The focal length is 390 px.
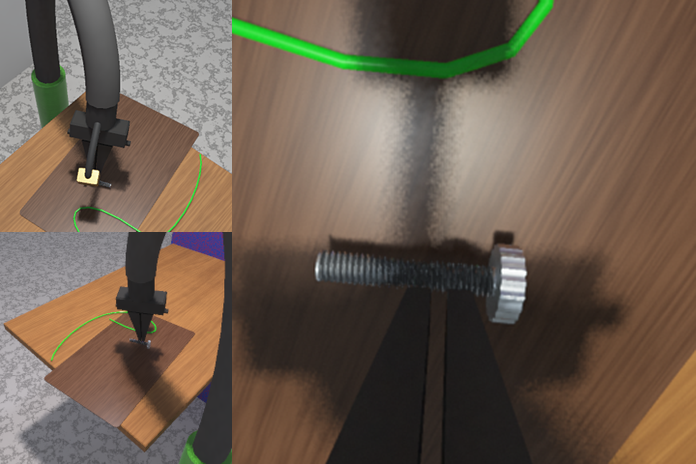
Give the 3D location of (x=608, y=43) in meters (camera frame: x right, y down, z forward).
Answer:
(0.040, -0.053, 0.114)

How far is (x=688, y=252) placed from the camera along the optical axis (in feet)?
0.454

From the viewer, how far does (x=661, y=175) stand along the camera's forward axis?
0.422 ft

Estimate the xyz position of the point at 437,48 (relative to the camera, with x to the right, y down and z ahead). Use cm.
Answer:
(-0.8, -5.2, 11.1)

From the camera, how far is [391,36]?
108mm

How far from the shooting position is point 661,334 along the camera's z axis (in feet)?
0.489

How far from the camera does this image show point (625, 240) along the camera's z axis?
0.443 ft

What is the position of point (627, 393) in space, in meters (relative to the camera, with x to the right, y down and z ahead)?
(0.062, 0.062, 0.157)

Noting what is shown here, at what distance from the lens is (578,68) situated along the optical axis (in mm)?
116

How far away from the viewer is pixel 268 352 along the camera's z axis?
0.140 m

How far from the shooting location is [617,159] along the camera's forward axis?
0.126 meters

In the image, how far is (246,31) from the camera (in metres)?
0.101
